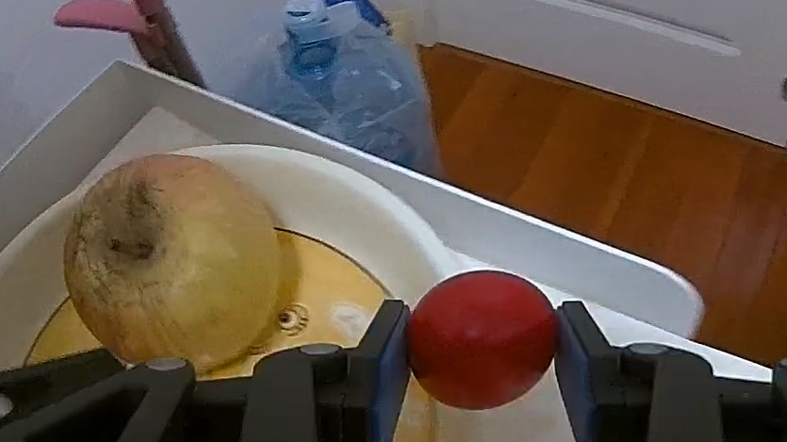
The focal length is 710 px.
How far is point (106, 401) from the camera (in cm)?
7.9
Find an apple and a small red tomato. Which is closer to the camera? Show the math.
Apple: pixel (172, 246), depth ~ 19.5 cm
Small red tomato: pixel (481, 335), depth ~ 12.8 cm
Compare the depths: 12.8 < 19.5
Closer to the camera: small red tomato
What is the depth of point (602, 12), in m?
1.26
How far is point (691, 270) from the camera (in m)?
1.12
